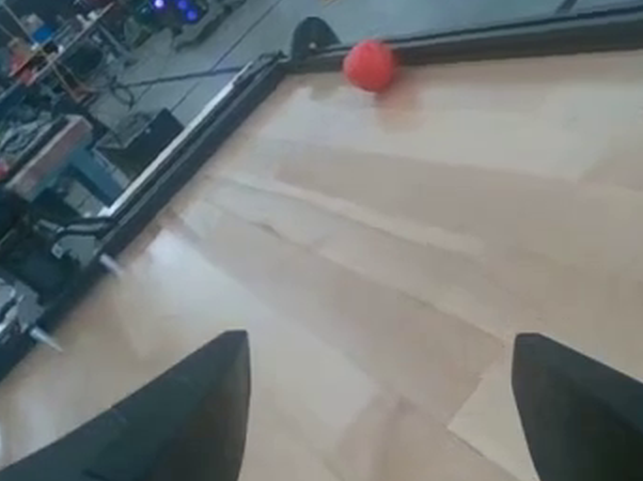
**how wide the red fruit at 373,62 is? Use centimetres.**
4.4 cm.

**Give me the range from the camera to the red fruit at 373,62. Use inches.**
20.4 in.

